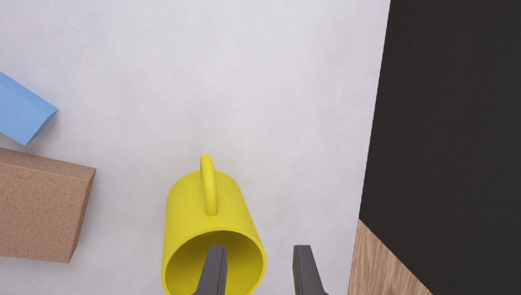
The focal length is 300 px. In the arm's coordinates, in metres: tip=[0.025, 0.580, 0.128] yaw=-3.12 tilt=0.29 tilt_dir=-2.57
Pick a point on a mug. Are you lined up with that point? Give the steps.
Mug: at (199, 220)
Spot straight below the gripper: (213, 129)
Offset right in the picture ≈ -0.023 m
Offset up in the picture ≈ -0.045 m
Picture right, in the arm's axes = (cos(yaw), sin(yaw)) = (cos(-3.12), sin(-3.12)) = (-1.000, -0.022)
Picture up, in the arm's axes = (-sin(yaw), cos(yaw)) = (0.022, -1.000)
Move = offset right × picture right + offset up × picture up = -0.023 × (-1.000, -0.022) + (-0.045) × (0.022, -1.000) = (0.022, 0.046) m
Goal = tip + move = (0.025, 0.580) + (0.022, 0.046) = (0.047, 0.626) m
Distance to move = √(0.022² + 0.046²) = 0.051 m
Lined up (within 0.02 m)? 0.051 ≥ 0.02, so no
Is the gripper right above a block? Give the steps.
Block: at (22, 111)
Spot straight below the gripper: (213, 129)
Offset right in the picture ≈ -0.152 m
Offset up in the picture ≈ 0.033 m
Picture right, in the arm's axes = (cos(yaw), sin(yaw)) = (cos(-3.12), sin(-3.12)) = (-1.000, -0.022)
Picture up, in the arm's axes = (-sin(yaw), cos(yaw)) = (0.022, -1.000)
Move = offset right × picture right + offset up × picture up = -0.152 × (-1.000, -0.022) + 0.033 × (0.022, -1.000) = (0.153, -0.030) m
Goal = tip + move = (0.025, 0.580) + (0.153, -0.030) = (0.178, 0.550) m
Distance to move = √(0.153² + (-0.030)²) = 0.156 m
Lined up (within 0.02 m)? 0.156 ≥ 0.02, so no
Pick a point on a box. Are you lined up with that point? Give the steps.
Box: at (42, 206)
Spot straight below the gripper: (213, 129)
Offset right in the picture ≈ -0.154 m
Offset up in the picture ≈ -0.050 m
Picture right, in the arm's axes = (cos(yaw), sin(yaw)) = (cos(-3.12), sin(-3.12)) = (-1.000, -0.022)
Picture up, in the arm's axes = (-sin(yaw), cos(yaw)) = (0.022, -1.000)
Move = offset right × picture right + offset up × picture up = -0.154 × (-1.000, -0.022) + (-0.050) × (0.022, -1.000) = (0.153, 0.053) m
Goal = tip + move = (0.025, 0.580) + (0.153, 0.053) = (0.178, 0.633) m
Distance to move = √(0.153² + 0.053²) = 0.162 m
Lined up (within 0.02 m)? 0.162 ≥ 0.02, so no
